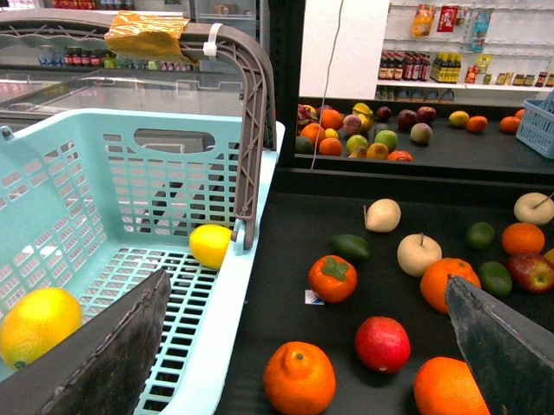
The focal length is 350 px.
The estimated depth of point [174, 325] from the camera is 38.1 cm.
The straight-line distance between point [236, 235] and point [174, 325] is 22.2 cm.
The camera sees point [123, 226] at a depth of 49.8 cm.
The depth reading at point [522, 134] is 143.6 cm.
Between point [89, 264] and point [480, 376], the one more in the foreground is point [480, 376].
